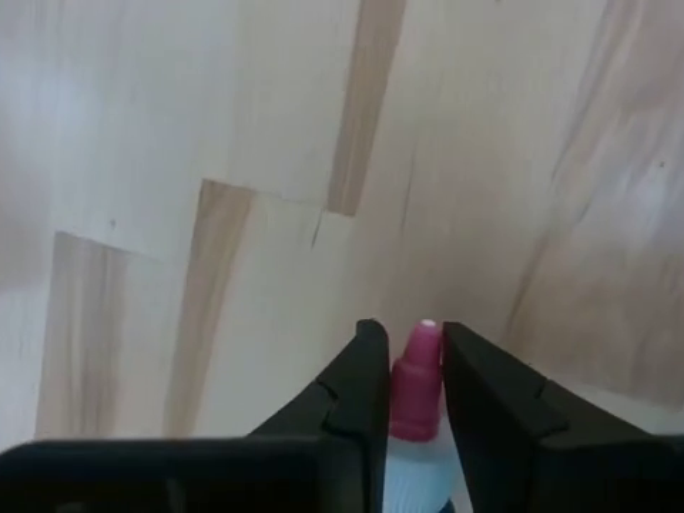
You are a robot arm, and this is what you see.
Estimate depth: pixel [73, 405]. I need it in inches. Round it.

The camera sees pixel [73, 405] at a depth of 6 in.

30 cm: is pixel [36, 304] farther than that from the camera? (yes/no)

no

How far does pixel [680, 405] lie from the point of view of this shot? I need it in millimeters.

Pixel [680, 405] has a depth from the camera of 107 mm.

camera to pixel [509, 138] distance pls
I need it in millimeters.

The range from the camera to pixel [509, 138] is 107 mm.

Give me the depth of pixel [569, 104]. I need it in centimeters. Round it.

Pixel [569, 104] is at a depth of 10 cm.

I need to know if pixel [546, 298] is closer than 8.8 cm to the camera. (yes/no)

no

